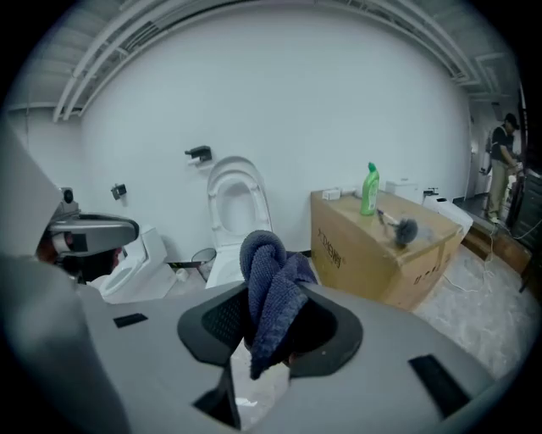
Looking at this photo, what's the depth of pixel (201,108)?
Answer:
696 mm
What's the camera depth reading for pixel (284,205)?
Answer:
1012 mm
What distance separates pixel (171,185) from the camera?
Answer:
909 mm
Find the depth of pixel (282,102).
Answer:
714 mm
For this image, is pixel (190,206) less than 2000 mm away from the camera? Answer yes or no.
Answer:
Yes
Which one is deeper in the image, pixel (179,256) or pixel (373,297)?
Answer:
Pixel (179,256)
